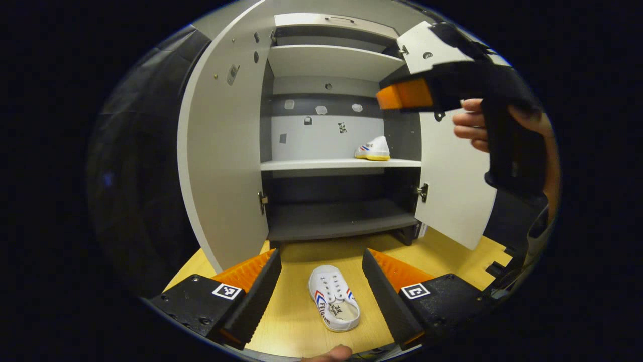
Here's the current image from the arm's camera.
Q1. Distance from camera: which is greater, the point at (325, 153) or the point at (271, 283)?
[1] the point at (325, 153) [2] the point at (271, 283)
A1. [1] the point at (325, 153)

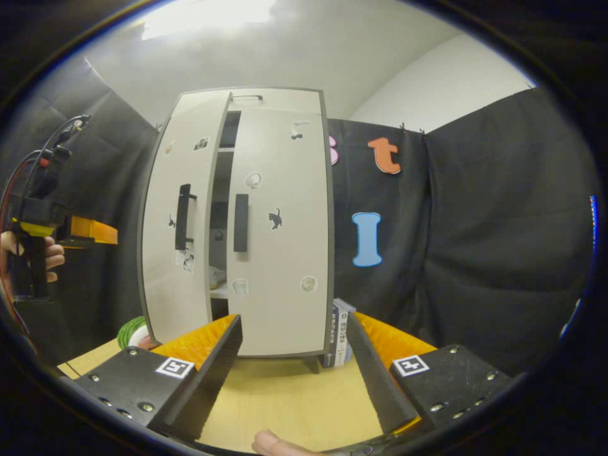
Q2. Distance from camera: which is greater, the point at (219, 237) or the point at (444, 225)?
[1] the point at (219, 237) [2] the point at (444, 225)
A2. [2] the point at (444, 225)

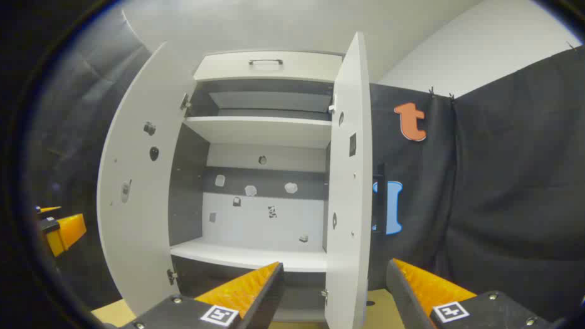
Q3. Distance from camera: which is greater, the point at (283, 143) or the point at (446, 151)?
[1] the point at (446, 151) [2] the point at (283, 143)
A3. [1] the point at (446, 151)

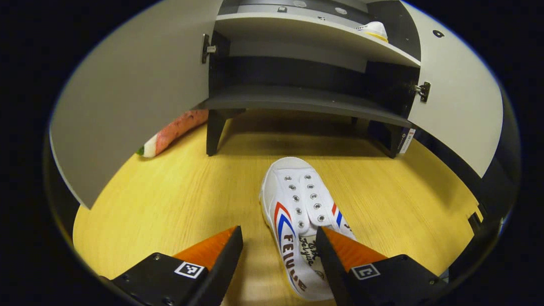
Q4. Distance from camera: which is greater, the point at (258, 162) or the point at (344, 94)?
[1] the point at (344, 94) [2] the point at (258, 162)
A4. [1] the point at (344, 94)

